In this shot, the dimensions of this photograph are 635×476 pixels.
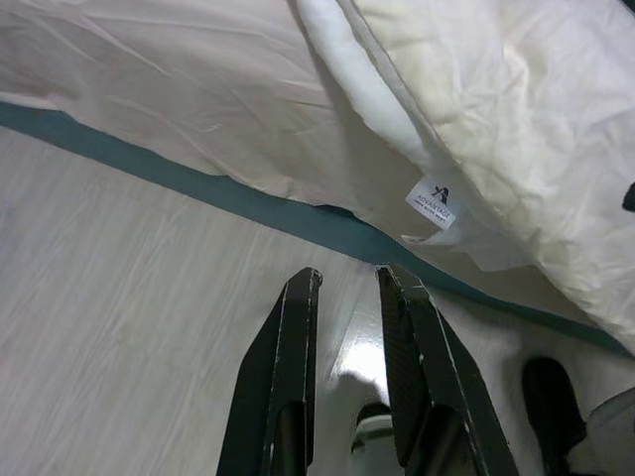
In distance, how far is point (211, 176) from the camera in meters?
0.558

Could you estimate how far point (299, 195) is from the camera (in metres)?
0.466

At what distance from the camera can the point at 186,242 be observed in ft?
2.367

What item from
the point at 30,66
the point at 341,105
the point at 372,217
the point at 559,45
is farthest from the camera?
the point at 30,66

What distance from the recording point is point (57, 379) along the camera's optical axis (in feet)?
2.177

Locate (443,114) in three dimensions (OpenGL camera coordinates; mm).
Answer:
(66, 66, -217)

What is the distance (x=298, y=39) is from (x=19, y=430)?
0.745 m

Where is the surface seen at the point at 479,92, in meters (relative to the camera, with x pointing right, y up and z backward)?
(0.083, 0.076, -0.211)

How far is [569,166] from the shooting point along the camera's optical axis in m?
0.209

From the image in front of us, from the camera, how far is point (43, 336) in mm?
691

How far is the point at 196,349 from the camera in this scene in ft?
2.182

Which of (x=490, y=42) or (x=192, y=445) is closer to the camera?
(x=490, y=42)

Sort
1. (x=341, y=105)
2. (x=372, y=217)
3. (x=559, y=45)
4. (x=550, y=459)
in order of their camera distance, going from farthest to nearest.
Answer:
(x=550, y=459), (x=372, y=217), (x=341, y=105), (x=559, y=45)

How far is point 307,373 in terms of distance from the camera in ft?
0.236

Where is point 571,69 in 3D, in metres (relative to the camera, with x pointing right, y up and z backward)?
(0.127, 0.085, -0.204)

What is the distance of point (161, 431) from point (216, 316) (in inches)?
7.63

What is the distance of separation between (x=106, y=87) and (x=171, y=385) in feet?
1.512

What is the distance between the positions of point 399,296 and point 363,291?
0.581 metres

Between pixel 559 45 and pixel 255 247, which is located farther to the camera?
pixel 255 247

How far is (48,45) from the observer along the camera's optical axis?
1.271ft

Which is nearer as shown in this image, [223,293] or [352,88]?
[352,88]

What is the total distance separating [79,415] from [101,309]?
0.168 metres

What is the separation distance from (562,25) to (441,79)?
0.066m
